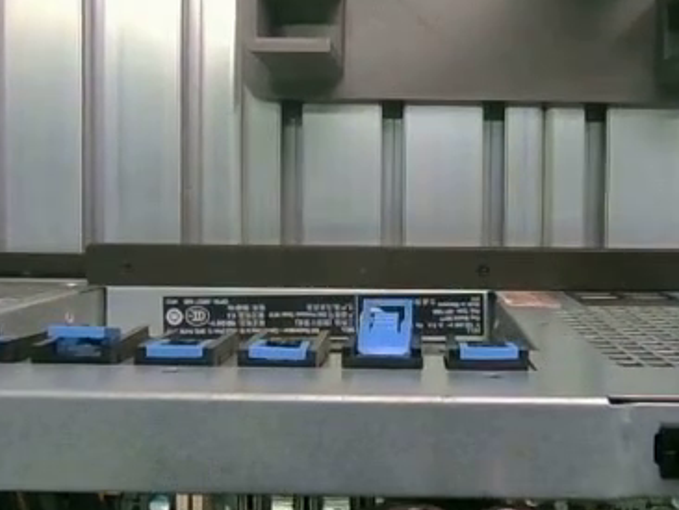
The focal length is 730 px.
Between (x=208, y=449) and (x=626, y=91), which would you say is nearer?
(x=208, y=449)

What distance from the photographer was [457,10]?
27.5 cm

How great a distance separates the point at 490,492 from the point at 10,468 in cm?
7.9

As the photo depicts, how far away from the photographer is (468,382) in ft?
0.421

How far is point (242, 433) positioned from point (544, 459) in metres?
0.049

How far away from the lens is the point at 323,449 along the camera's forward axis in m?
0.120

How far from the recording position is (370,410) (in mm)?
119

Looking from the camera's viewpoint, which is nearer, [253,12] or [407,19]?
[253,12]

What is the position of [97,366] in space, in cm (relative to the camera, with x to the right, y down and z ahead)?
(-4.5, 2.1, 14.2)

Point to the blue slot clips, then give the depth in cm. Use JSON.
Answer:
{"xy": [384, 329], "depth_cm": 15.3}

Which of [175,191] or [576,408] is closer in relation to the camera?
[576,408]

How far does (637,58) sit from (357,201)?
12.2 cm

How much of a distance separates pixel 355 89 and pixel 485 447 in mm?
190

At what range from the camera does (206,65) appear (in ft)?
0.959

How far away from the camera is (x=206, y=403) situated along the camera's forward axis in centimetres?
12.2

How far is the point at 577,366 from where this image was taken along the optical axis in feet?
0.464

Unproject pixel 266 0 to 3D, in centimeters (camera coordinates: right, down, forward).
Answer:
(-2.6, -9.0, 25.8)

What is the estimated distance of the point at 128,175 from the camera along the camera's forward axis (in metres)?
0.298
